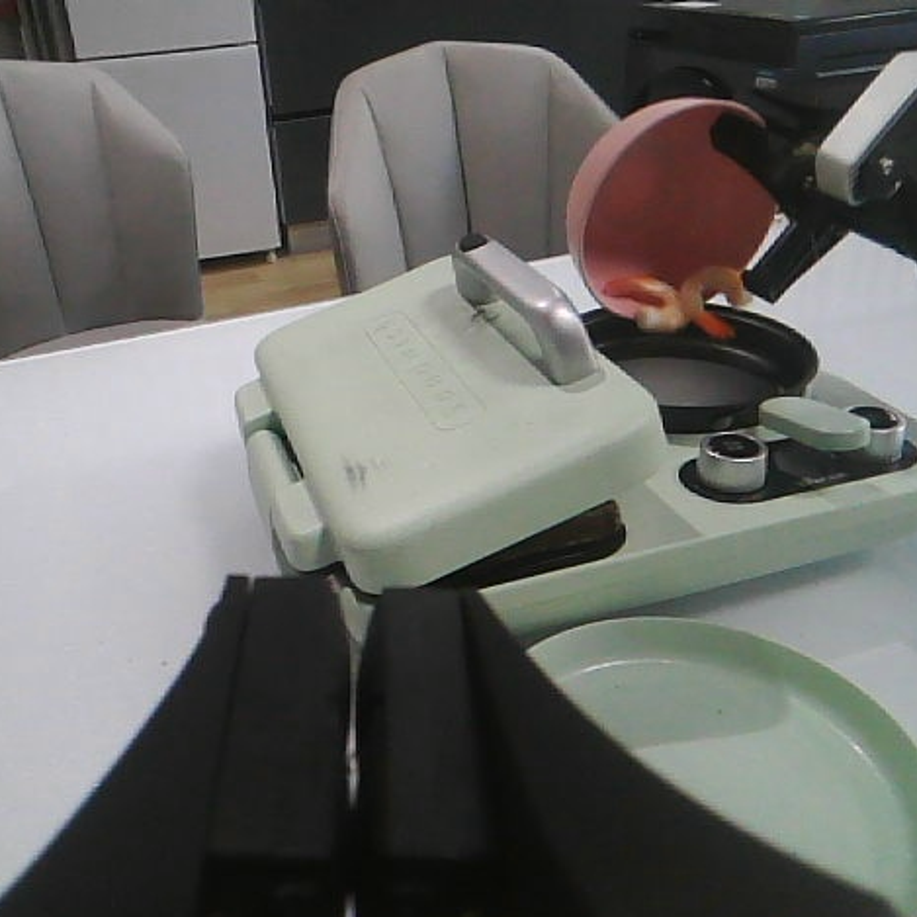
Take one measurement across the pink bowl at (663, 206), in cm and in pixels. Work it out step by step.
Physical size ~ 10.5 cm
Edges: (634, 112), (701, 266)
Size in pixels = sqrt((701 - 634)**2 + (266 - 112)**2) = 168 px
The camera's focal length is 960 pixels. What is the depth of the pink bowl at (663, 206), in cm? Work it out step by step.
Distance from the camera = focal length * physical size / size in pixels = 960 * 10.5 / 168 = 60.0 cm
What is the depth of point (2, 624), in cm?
54.5
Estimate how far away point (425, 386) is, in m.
0.509
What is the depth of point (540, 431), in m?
0.447
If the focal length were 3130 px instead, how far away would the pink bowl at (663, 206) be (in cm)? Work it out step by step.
Distance from the camera = focal length * physical size / size in pixels = 3130 * 10.5 / 168 = 195.6 cm
